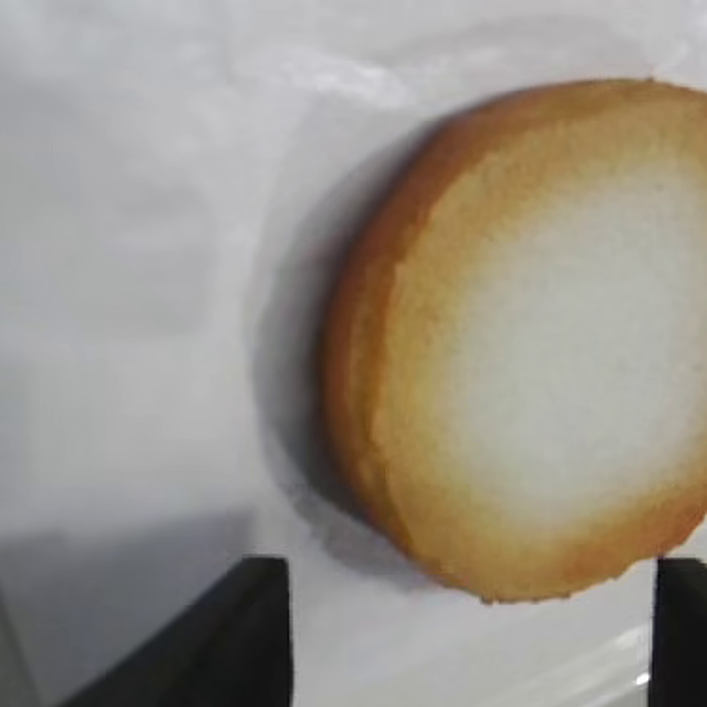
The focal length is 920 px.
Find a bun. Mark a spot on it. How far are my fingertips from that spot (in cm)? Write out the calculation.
Where the fingertips would meet: at (479, 623), depth ≈ 12.1 cm
Bun: at (551, 354), depth ≈ 15.9 cm
Forward = object depth - fingertip depth = 15.9 - 12.1 = 3.8 cm
Right of the fingertips ≈ 1.3 cm
Down from the fingertips ≈ -3.7 cm
Total distance = √(forward² + right² + down²) = √(3.8² + 1.3² + (-3.7)²) = 5.5 cm
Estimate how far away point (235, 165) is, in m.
0.137
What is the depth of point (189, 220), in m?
0.137
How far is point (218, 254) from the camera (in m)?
0.141
